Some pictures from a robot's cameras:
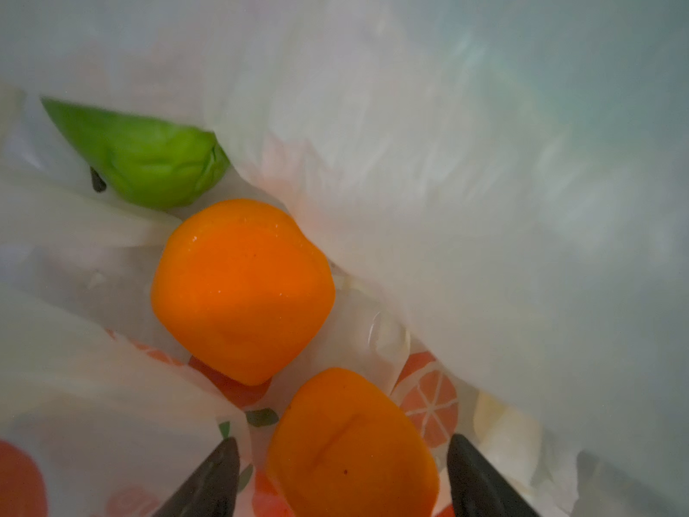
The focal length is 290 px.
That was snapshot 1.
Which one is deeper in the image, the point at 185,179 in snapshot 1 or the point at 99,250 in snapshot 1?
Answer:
the point at 99,250 in snapshot 1
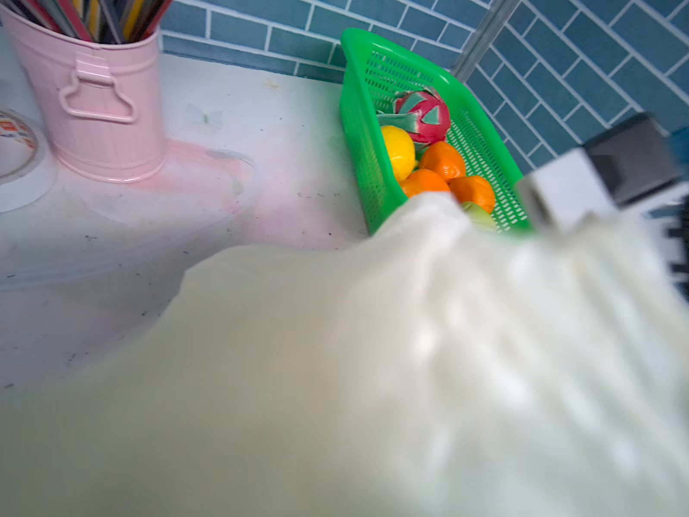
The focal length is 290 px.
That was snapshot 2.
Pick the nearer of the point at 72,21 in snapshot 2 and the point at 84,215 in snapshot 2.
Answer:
the point at 72,21 in snapshot 2
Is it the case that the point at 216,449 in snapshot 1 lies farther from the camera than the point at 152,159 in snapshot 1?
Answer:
no
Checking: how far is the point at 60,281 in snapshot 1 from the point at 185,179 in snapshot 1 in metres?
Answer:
0.083 m
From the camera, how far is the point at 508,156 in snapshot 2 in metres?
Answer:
0.467 m
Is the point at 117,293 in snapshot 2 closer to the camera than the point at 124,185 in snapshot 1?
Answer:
no
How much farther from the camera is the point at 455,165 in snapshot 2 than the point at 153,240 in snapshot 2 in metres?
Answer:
0.206 m
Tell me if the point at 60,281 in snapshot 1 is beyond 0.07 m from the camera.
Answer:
yes
